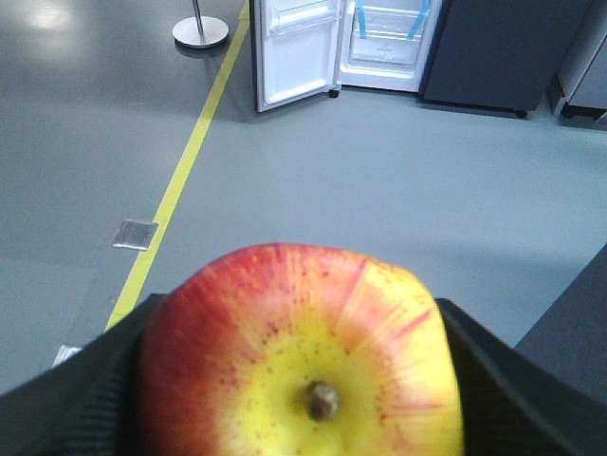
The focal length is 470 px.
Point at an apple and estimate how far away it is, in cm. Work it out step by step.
Pixel: (291, 349)
Endpoints: (140, 349), (448, 349)
Apparent span = 448 − 140 = 308 px
Actual span ≈ 6.1 cm
Depth = focal length × actual span / apparent span = 470 × 6.1 / 308 = 9.3 cm
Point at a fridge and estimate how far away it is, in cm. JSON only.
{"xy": [315, 47], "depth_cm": 184.4}
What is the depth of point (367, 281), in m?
0.09
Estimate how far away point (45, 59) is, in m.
2.24
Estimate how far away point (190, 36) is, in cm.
234.2
